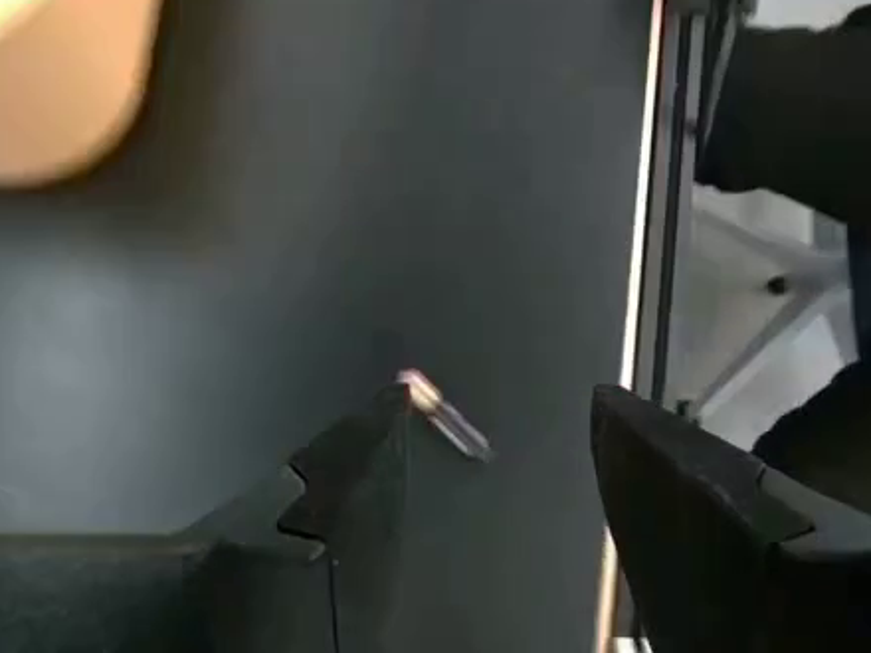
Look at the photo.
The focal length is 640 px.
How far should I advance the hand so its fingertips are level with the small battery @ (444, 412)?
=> 13.7 cm
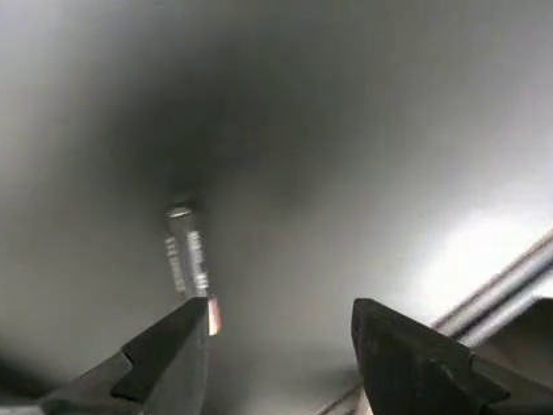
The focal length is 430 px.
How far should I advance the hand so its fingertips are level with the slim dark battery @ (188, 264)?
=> 4.6 cm
